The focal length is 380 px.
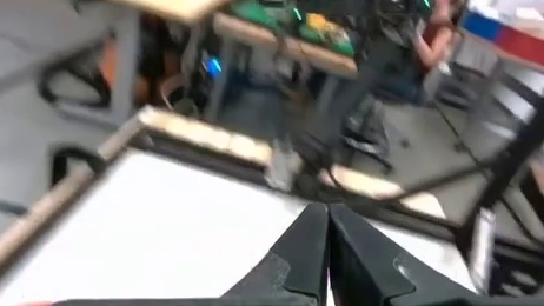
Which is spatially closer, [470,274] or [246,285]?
[246,285]

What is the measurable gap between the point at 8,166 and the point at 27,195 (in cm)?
21.3

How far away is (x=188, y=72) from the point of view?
8.843 feet

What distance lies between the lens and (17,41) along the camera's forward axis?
8.634ft

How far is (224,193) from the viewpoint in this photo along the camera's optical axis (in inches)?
30.96

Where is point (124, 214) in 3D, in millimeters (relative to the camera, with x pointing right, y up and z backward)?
(-245, -103, -645)

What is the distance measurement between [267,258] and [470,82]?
13.353ft

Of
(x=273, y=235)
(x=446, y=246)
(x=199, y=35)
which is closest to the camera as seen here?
(x=273, y=235)

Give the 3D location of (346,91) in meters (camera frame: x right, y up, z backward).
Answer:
(0.152, 0.125, -0.765)

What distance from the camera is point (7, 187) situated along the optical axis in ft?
5.169

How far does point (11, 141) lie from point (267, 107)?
67.10 inches

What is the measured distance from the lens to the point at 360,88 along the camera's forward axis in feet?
2.502

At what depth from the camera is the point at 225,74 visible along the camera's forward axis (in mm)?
2732

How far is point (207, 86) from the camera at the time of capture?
275.6cm

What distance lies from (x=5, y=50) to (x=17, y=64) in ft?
0.708

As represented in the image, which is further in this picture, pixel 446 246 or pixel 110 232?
pixel 446 246

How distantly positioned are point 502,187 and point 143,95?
211.1 centimetres

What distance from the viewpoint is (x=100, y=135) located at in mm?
2100

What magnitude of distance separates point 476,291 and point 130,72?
201.5 cm

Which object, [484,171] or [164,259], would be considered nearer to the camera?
[164,259]

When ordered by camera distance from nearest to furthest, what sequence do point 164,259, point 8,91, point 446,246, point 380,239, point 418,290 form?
point 418,290
point 380,239
point 164,259
point 446,246
point 8,91

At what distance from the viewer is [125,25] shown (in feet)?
6.802

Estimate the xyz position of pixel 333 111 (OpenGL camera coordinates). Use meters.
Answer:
(0.128, 0.085, -0.776)
